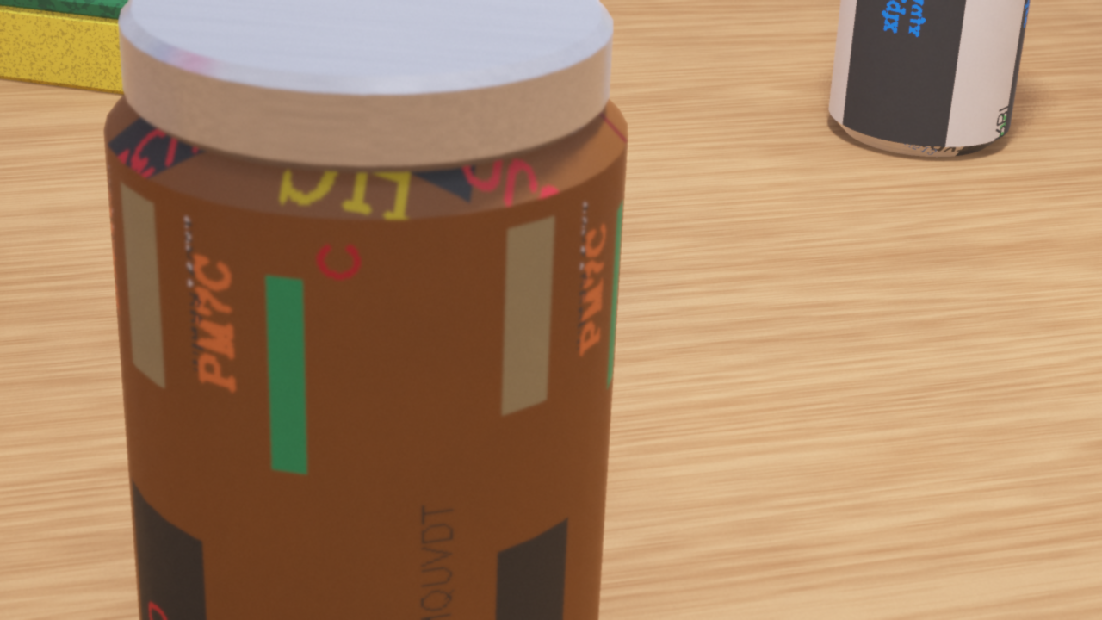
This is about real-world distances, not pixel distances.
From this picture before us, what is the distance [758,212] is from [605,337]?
29.4 centimetres

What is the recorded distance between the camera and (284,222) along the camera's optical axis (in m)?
0.261

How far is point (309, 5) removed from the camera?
0.287 meters

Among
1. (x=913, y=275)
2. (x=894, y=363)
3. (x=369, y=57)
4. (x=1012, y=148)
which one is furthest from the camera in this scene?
(x=1012, y=148)

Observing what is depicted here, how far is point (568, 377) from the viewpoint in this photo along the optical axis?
0.290m

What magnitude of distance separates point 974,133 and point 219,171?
419 mm

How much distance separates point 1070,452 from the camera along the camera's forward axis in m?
0.449

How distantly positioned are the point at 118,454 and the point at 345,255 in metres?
0.189

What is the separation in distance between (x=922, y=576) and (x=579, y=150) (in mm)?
163

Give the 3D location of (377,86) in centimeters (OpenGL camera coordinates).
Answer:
(-2.5, 3.2, -25.6)

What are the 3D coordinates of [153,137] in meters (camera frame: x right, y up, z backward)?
(-0.061, 0.027, -0.275)

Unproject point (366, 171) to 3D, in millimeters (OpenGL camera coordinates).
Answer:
(-27, 20, -262)

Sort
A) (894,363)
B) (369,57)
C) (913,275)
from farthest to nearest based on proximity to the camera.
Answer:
(913,275), (894,363), (369,57)

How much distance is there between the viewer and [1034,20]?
805 millimetres

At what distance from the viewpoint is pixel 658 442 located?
446 millimetres

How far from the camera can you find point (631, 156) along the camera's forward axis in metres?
0.628

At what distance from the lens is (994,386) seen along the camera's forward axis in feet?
1.575

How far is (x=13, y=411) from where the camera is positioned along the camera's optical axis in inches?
17.60

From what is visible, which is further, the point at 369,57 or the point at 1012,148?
the point at 1012,148

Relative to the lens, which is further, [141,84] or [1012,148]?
[1012,148]

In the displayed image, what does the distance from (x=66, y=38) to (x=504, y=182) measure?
436 mm

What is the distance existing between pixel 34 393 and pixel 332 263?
0.219 m

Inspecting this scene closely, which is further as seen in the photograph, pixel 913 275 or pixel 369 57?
pixel 913 275
